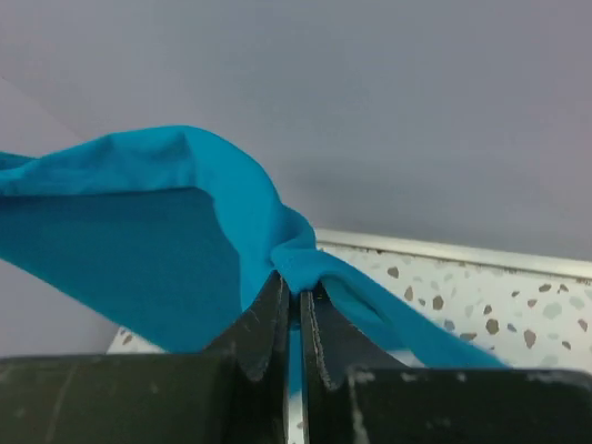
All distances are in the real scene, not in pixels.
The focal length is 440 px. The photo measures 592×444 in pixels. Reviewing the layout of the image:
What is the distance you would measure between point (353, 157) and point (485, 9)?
0.230 m

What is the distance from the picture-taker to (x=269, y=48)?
37.6cm

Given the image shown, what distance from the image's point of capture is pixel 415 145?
1.390 ft

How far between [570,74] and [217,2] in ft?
0.871

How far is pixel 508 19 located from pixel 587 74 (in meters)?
0.068

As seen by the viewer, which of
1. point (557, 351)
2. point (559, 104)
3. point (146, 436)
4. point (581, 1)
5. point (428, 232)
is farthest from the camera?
point (428, 232)

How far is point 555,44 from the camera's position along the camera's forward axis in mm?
275

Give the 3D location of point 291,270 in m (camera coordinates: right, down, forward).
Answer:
(-0.001, 0.015, 0.134)

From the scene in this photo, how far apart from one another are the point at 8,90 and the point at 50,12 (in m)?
0.309

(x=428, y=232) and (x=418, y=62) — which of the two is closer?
(x=418, y=62)

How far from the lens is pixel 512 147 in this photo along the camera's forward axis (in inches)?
14.77

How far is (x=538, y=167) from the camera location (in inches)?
15.19

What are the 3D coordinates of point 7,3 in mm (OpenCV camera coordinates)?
(-307, -232, 465)

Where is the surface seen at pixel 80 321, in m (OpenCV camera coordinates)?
(-0.406, 0.188, 0.819)

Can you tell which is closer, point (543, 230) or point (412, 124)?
point (412, 124)

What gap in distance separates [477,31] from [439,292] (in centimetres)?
35.3

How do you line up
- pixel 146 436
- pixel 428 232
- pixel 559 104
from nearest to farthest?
pixel 146 436 → pixel 559 104 → pixel 428 232

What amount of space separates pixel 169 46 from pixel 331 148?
0.638 feet

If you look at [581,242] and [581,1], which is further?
[581,242]

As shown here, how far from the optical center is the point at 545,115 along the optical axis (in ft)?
1.083

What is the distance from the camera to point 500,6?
265 mm

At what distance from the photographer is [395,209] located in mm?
558

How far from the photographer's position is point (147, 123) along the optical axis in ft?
1.992
